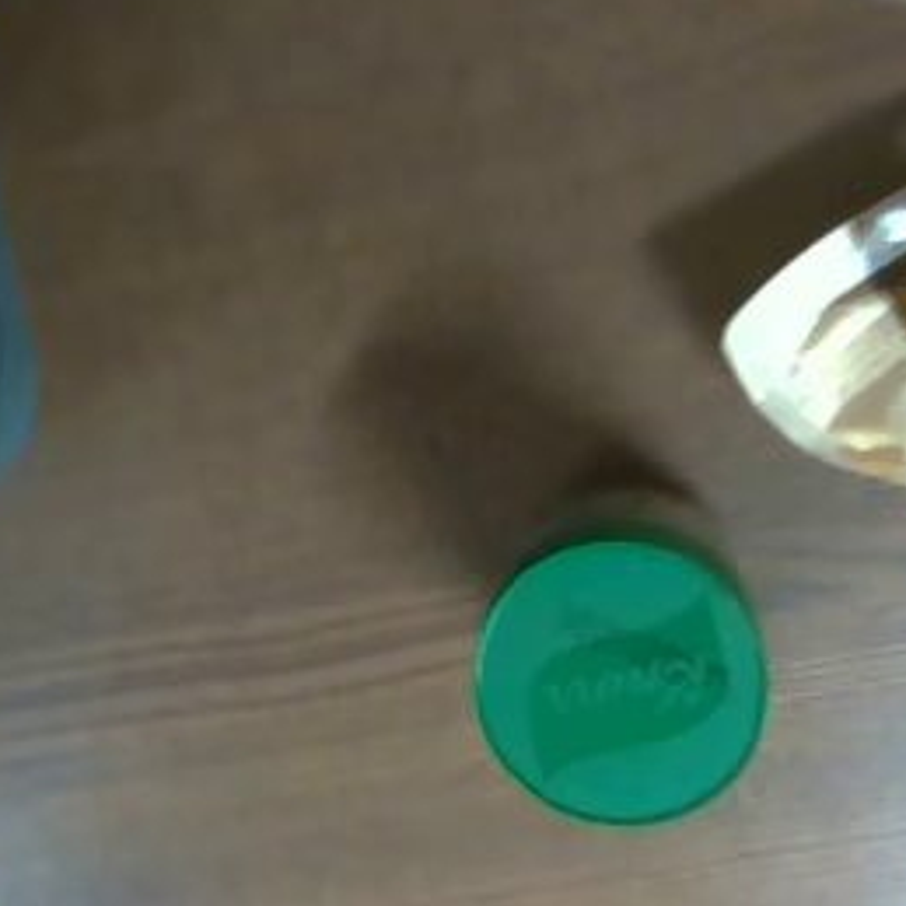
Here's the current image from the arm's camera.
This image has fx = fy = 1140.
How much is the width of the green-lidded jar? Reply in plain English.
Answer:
The width across the green-lidded jar works out to 0.064 m.
